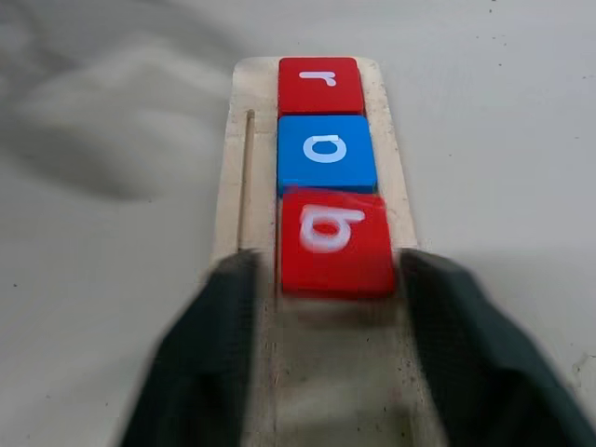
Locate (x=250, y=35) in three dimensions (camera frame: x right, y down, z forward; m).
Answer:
(-0.020, -0.090, 0.175)

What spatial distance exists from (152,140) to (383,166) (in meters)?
0.09

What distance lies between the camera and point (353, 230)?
0.11m

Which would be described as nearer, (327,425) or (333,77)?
(327,425)

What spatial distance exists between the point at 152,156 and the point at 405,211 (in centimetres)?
9.3

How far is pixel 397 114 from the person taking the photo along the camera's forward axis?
148 mm

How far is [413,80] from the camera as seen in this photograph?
159 millimetres

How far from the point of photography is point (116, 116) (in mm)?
148

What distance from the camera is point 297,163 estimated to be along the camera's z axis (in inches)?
4.84

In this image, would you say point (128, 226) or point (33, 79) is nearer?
point (128, 226)

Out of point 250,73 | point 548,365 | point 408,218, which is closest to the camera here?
point 548,365

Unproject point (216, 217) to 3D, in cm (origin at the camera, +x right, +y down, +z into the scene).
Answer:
(-2.4, -0.2, 11.6)

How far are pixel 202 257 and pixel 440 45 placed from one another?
0.490 feet

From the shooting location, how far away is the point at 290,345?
9.8 centimetres

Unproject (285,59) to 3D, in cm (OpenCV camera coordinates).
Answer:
(-0.3, -6.8, 15.1)

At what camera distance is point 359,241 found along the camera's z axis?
10.5cm

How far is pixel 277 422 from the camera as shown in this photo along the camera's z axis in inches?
3.53

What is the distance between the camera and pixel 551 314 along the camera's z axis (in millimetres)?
106

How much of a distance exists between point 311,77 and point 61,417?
0.447 ft

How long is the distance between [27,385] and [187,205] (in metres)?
0.07

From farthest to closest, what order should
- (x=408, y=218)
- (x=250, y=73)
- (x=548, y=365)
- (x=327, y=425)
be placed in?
(x=250, y=73) > (x=408, y=218) > (x=327, y=425) > (x=548, y=365)

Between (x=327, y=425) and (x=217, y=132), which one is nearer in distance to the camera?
(x=327, y=425)

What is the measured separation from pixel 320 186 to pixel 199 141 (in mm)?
53
